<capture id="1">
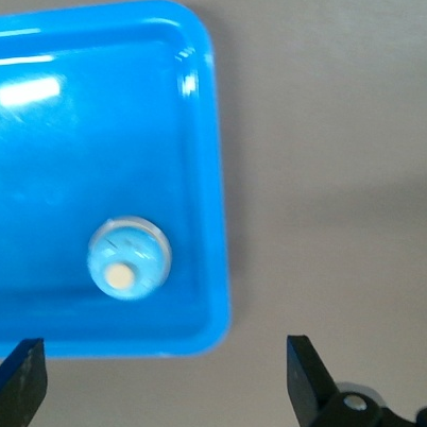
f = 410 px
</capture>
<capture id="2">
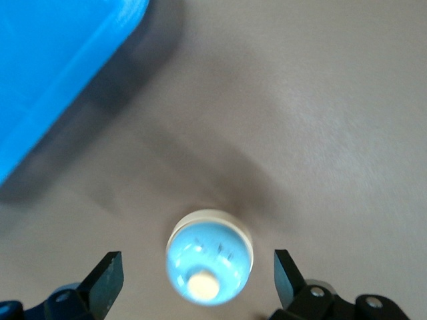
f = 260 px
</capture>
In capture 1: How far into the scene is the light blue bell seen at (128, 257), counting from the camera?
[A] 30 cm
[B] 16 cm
[A] 30 cm
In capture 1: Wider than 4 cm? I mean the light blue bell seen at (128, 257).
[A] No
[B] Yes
[B] Yes
